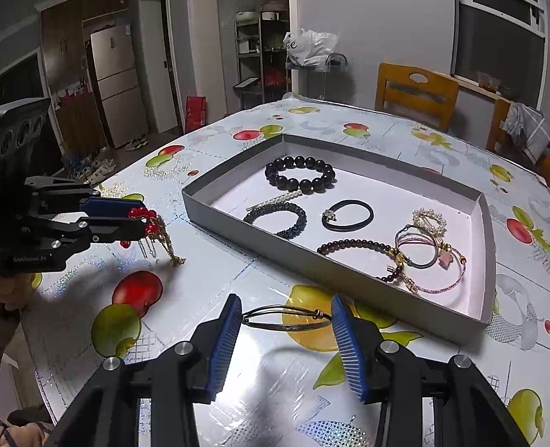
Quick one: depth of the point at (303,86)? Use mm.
approx. 1428 millimeters
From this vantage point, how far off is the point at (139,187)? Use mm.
approx. 339 millimeters
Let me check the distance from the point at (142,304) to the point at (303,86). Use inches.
approx. 63 inches
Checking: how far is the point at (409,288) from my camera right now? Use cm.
approx. 18 centimeters
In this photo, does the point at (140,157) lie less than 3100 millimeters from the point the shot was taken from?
yes
